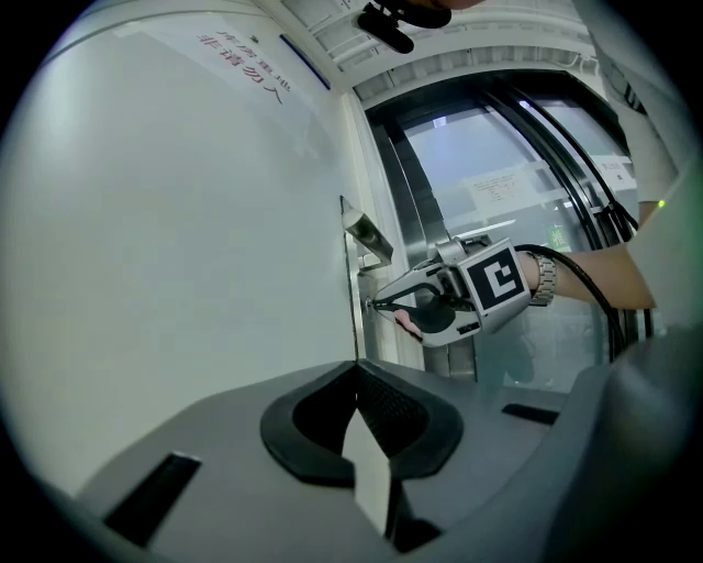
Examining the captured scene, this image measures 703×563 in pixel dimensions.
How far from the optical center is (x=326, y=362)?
0.168 metres

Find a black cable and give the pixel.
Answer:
[597, 293]

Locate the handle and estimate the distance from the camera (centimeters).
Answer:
(368, 238), 17.9 centimeters

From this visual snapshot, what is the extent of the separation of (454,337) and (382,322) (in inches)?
6.20

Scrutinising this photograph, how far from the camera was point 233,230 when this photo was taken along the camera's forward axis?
10.9 cm

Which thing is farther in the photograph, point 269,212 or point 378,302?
point 378,302

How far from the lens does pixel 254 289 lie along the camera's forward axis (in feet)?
0.386

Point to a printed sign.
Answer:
(247, 62)

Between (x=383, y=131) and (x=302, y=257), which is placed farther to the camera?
(x=383, y=131)

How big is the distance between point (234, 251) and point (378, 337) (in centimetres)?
24.8

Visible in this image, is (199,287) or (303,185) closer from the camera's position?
(199,287)

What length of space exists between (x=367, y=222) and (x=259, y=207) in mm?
105

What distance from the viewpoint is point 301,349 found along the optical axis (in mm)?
144

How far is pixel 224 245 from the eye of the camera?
0.331ft

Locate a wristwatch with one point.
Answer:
(542,277)

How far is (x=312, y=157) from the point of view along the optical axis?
0.757 feet

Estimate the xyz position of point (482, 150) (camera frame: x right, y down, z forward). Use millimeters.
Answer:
(685, -684, 592)

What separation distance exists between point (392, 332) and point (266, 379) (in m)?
0.232

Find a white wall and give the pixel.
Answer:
[186, 219]

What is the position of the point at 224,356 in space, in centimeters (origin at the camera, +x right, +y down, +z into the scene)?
(-8.1, 4.9, 8.5)

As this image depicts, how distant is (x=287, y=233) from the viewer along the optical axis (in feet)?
0.527

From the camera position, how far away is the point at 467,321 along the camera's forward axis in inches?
5.47
